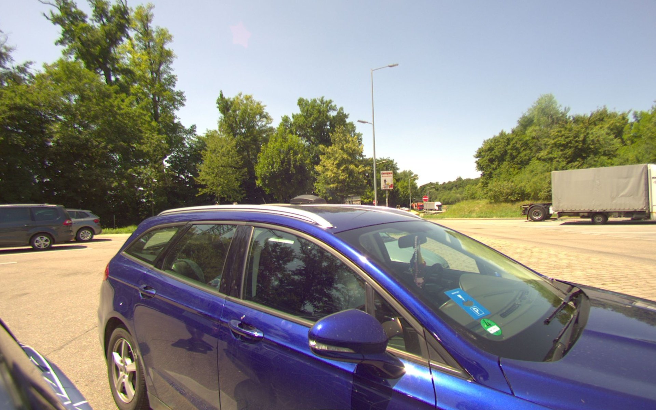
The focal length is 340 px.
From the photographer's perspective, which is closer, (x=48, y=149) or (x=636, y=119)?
(x=48, y=149)

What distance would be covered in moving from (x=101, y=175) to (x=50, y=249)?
1323 cm

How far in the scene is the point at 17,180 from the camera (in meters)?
21.3

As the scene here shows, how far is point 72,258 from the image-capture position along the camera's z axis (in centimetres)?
1067

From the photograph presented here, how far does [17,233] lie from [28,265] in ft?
13.8

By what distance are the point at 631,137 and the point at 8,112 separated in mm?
54604

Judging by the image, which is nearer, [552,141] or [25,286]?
[25,286]

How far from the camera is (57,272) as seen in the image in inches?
328

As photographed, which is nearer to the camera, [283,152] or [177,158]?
[283,152]

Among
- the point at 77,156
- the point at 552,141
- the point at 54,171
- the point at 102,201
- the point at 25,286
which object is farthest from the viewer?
the point at 552,141

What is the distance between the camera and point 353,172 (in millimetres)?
24026

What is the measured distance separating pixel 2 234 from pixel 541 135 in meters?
52.5

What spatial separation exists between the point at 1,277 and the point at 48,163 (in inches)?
838

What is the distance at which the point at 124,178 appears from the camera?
28440 millimetres

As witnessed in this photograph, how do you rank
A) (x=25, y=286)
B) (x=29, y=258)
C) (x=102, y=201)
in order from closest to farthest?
(x=25, y=286) < (x=29, y=258) < (x=102, y=201)

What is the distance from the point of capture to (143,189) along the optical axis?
28.6 m

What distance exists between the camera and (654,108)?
3524 cm

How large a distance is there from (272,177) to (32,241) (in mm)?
23187

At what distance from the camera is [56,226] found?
1295 centimetres

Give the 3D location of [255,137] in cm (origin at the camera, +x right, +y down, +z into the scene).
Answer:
(-959, -923, 4843)

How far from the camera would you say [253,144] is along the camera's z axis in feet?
176

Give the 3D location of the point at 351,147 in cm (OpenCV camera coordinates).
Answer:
(201, -391, 2427)

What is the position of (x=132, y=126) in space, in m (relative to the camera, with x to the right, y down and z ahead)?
(-16.20, -6.42, 28.95)
